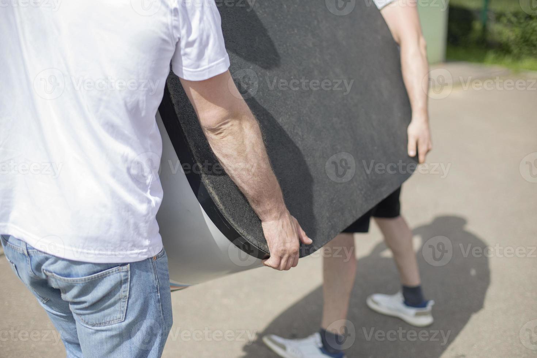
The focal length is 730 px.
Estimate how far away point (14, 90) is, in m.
1.475
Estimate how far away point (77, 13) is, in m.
1.428
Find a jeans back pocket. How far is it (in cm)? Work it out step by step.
Pixel: (96, 295)
Opposite edges: (50, 283), (127, 297)
Size in the image = √((127 − 50)² + (297 − 283)²) = 78 px
True size ≈ 16.3 cm
Depth = focal length × true size / size in the image = 730 × 16.3 / 78 = 152.6 cm
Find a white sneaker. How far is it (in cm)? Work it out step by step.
Pixel: (401, 308)
Opposite edges: (367, 298), (433, 320)
Size in the image = √((433 − 367)² + (320 − 298)²) = 70 px
True size ≈ 24.9 cm
Depth = focal length × true size / size in the image = 730 × 24.9 / 70 = 259.7 cm
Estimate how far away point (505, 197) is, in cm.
355.1
